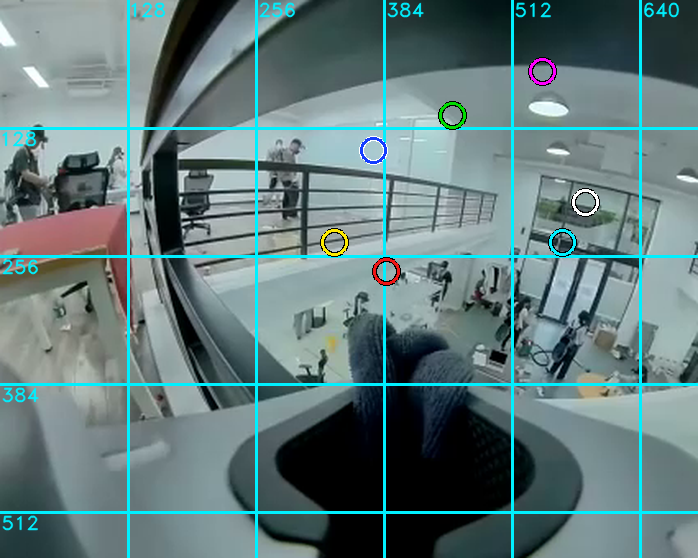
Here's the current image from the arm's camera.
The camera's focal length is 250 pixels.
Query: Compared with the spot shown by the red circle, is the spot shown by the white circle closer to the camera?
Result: no
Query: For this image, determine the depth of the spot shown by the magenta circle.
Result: 7.7 feet
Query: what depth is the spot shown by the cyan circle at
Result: 16.1 feet
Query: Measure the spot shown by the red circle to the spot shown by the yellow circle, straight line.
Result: 2.5 feet
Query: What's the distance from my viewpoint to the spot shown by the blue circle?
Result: 16.6 feet
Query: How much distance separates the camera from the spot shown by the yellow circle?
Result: 8.5 feet
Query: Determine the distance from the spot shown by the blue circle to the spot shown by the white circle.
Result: 18.1 feet
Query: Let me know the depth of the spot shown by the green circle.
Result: 10.0 feet
